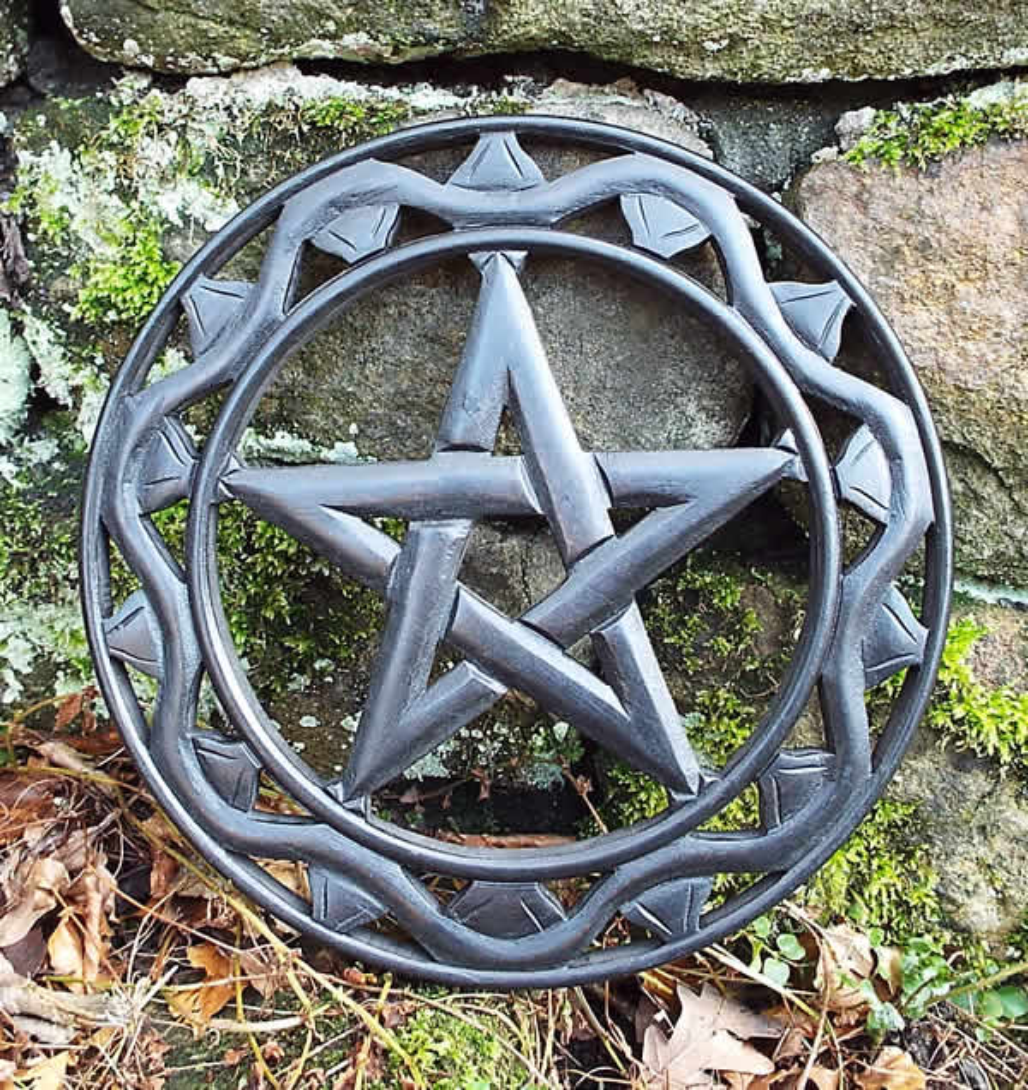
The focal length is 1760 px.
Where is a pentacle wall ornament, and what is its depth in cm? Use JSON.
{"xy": [583, 521], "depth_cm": 58.8}
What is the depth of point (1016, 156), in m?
0.617
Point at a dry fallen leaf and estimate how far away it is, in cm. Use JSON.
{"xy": [706, 1042], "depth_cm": 65.1}
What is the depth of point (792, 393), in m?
0.591
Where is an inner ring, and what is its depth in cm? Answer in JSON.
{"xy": [244, 691], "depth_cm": 61.5}
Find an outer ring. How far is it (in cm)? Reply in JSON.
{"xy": [821, 268], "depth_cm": 60.1}
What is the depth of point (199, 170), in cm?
64.7
